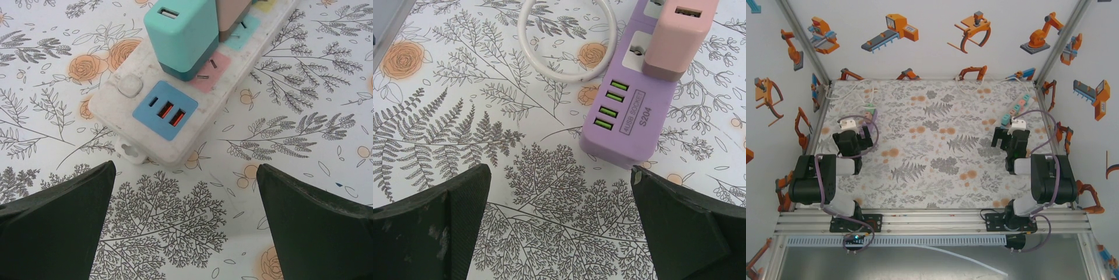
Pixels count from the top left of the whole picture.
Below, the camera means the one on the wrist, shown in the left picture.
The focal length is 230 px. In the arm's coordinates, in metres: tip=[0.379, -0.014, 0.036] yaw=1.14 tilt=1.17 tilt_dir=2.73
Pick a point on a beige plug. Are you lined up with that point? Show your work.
Beige plug: at (233, 17)
Going straight down, the gripper lands at: (186, 174)
Error right in the picture: about 0.033 m
Error up in the picture: about 0.099 m
Picture right, in the arm's axes = (cos(yaw), sin(yaw)) = (cos(1.14), sin(1.14)) = (0.418, 0.909)
Picture up, in the arm's axes = (-sin(yaw), cos(yaw)) = (-0.909, 0.418)
Move = error right * picture right + error up * picture up = 0.033 * (0.418, 0.909) + 0.099 * (-0.909, 0.418) = (-0.076, 0.071) m
Goal = tip + move = (0.379, -0.014) + (-0.076, 0.071) = (0.303, 0.057) m
Distance to move = sqrt((-0.076)^2 + 0.071^2) = 0.104 m
Lined up (within 0.02 m)? 0.104 >= 0.02, so no
